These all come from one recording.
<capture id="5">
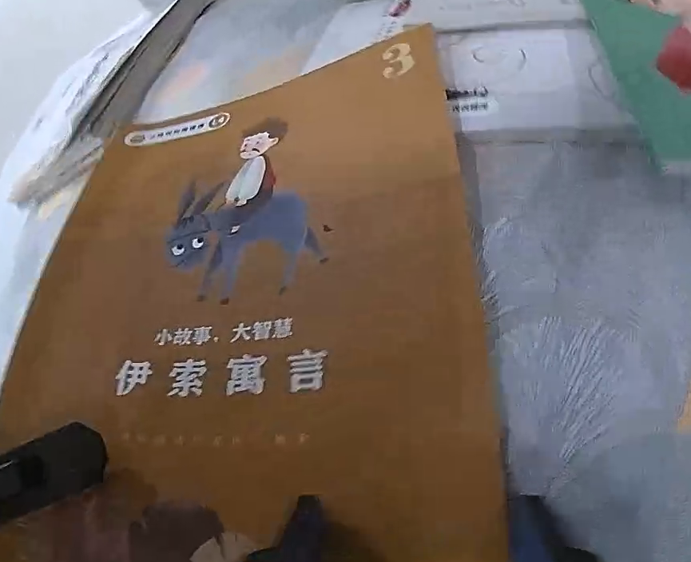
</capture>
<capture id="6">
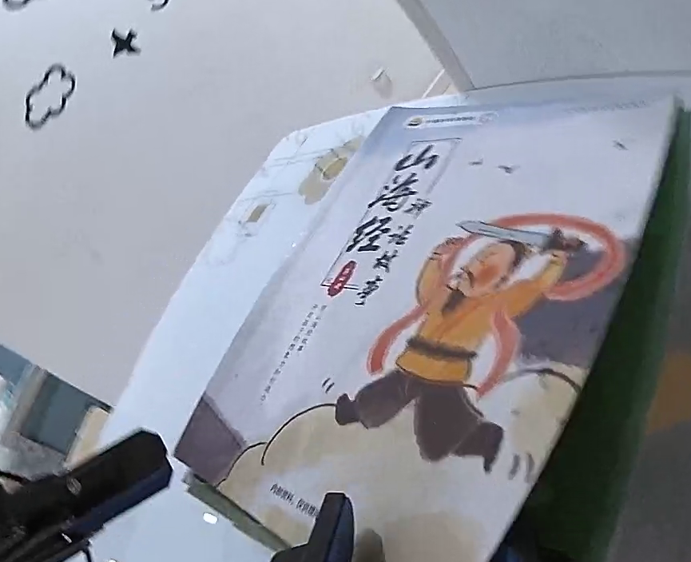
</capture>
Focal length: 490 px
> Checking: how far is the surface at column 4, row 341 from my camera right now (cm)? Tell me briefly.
The surface at column 4, row 341 sits about 108.0 centimetres away.
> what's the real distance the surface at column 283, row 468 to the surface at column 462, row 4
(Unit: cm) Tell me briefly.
It's about 33.3 centimetres.
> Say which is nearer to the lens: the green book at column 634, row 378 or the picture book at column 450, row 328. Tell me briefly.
Should be the green book.
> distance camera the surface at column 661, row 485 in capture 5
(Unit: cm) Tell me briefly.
I'd estimate 8.9 centimetres.
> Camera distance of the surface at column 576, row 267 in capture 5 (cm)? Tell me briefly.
Its depth is about 12.0 centimetres.
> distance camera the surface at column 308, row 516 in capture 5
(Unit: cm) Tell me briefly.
I'd estimate 10.1 centimetres.
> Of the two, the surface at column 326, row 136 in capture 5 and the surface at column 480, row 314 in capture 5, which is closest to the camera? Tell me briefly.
Pretty sure it's the surface at column 480, row 314 in capture 5.
